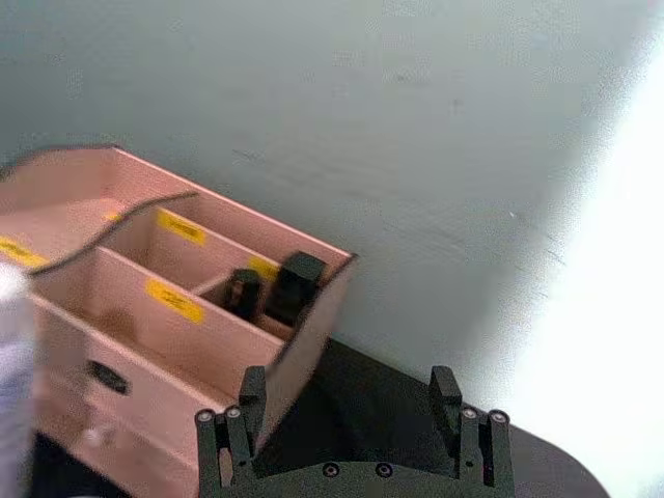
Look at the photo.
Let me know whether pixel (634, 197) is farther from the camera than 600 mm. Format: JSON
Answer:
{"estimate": false}
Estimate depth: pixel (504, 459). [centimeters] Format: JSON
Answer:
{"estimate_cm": 12.0}
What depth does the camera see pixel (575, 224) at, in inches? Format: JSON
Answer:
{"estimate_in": 15.1}
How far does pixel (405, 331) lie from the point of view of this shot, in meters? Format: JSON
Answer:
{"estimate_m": 0.464}
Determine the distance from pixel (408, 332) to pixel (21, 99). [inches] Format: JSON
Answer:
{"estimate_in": 22.8}
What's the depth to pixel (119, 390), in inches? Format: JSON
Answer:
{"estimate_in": 9.5}
